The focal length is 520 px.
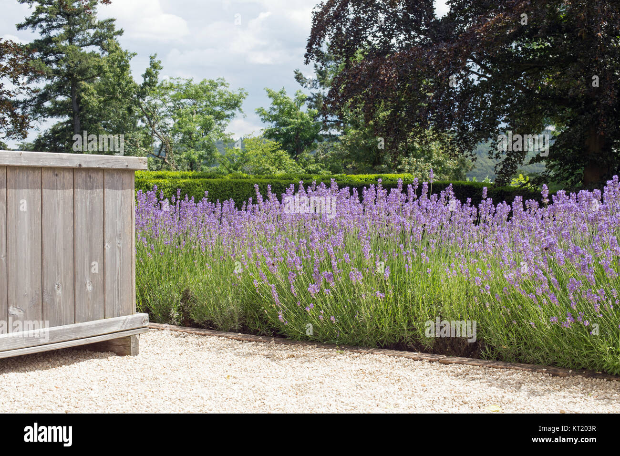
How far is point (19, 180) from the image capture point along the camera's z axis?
10.2 ft

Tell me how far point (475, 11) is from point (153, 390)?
1251 centimetres

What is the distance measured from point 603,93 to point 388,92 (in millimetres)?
3882

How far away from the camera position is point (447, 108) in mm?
10891

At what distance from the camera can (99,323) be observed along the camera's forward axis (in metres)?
3.43

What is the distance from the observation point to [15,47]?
2066 centimetres

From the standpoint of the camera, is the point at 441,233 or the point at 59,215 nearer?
the point at 59,215

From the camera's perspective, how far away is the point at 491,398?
2.73 metres

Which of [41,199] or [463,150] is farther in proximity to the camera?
[463,150]

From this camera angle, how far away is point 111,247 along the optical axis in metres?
3.50

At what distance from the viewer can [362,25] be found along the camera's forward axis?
13016mm

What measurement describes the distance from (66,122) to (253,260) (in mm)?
28264

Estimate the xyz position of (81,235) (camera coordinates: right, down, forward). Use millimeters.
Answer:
(-1485, 51, 3352)

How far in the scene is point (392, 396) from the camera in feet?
8.98

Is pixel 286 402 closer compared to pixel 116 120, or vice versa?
pixel 286 402

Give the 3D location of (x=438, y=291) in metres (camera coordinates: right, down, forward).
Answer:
(0.90, 0.45, 3.62)

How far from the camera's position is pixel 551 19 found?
10641 millimetres

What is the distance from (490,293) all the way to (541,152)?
9563 millimetres

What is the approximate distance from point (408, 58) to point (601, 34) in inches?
134

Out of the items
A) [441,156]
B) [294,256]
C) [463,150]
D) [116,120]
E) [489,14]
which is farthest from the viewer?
[116,120]

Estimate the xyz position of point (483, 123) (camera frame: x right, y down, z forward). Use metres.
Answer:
(3.84, -2.31, 11.38)

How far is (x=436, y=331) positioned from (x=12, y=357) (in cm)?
285

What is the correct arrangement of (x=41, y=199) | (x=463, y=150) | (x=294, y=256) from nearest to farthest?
(x=41, y=199) → (x=294, y=256) → (x=463, y=150)
